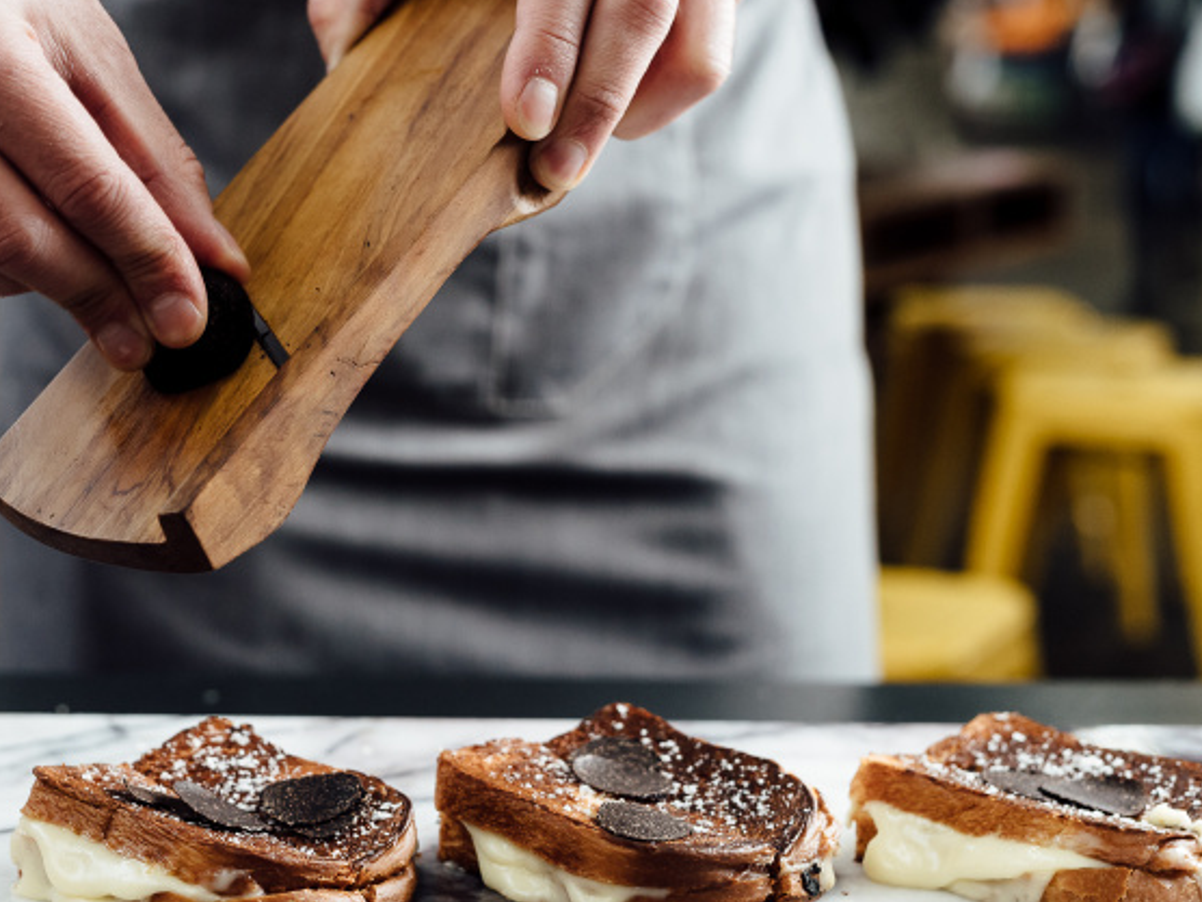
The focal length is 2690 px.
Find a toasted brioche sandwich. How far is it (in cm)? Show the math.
Pixel: (219, 842)
Edge pixels: (16, 833), (413, 851)
Apparent size = √((413 − 16)² + (851 − 833)²) = 397 px
Actual size ≈ 10.9 cm
Depth = focal length × actual size / apparent size = 2690 × 10.9 / 397 = 73.9 cm
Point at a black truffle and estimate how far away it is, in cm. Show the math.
Pixel: (212, 340)
Edge pixels: (169, 392), (245, 290)
Apparent size = √((245 − 169)² + (392 − 290)²) = 127 px
Actual size ≈ 3.4 cm
Depth = focal length × actual size / apparent size = 2690 × 3.4 / 127 = 72.0 cm
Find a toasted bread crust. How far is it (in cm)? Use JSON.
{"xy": [1066, 827], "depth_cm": 74.0}
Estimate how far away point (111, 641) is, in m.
1.05
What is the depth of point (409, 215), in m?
0.73
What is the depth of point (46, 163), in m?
0.68
